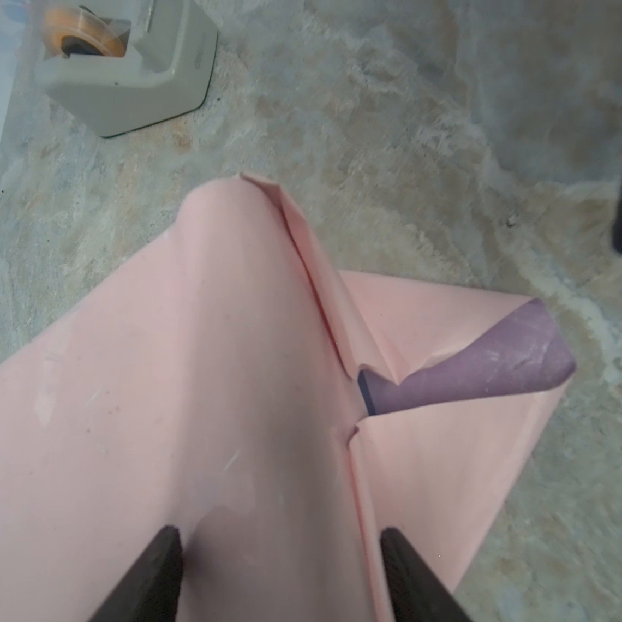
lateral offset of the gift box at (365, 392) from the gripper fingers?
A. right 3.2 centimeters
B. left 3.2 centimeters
A

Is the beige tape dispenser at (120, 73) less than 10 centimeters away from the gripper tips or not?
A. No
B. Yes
A

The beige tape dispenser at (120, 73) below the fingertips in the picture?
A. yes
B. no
B

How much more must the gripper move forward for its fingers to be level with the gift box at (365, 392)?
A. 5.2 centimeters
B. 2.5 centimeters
A

